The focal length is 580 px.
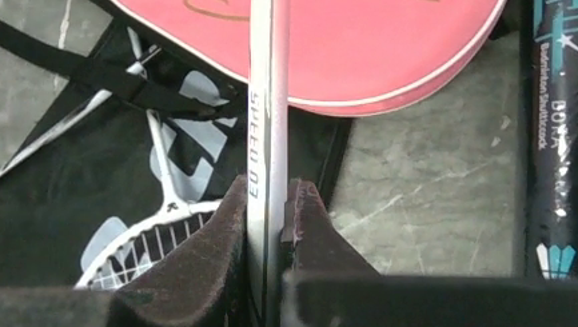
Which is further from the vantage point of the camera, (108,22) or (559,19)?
(108,22)

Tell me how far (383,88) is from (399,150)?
0.213ft

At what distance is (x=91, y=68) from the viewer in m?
0.415

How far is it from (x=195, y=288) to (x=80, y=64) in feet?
1.248

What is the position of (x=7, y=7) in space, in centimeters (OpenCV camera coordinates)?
(-22.1, -12.3, 44.9)

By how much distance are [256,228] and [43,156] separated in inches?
13.83

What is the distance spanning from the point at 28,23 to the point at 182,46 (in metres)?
0.155

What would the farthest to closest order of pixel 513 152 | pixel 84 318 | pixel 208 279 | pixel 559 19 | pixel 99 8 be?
pixel 99 8 → pixel 513 152 → pixel 559 19 → pixel 208 279 → pixel 84 318

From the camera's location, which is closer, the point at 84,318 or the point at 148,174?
the point at 84,318

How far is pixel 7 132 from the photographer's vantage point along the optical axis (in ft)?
1.412

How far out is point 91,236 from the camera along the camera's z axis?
0.403 metres

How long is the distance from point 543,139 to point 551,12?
76 millimetres

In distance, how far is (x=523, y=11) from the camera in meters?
0.354

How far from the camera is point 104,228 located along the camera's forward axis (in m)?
0.403

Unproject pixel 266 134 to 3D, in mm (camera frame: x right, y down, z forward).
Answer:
(-4, -5, 102)

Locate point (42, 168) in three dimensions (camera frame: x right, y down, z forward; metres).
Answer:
(-0.174, 0.003, 0.412)

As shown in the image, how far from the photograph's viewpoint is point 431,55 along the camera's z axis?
334mm

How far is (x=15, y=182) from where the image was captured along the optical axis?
41.1 cm

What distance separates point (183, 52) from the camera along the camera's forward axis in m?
0.373

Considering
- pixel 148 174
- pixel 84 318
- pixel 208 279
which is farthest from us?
pixel 148 174

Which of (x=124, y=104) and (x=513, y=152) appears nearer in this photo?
(x=513, y=152)

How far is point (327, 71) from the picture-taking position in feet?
1.134

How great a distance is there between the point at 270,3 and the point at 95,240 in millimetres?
340
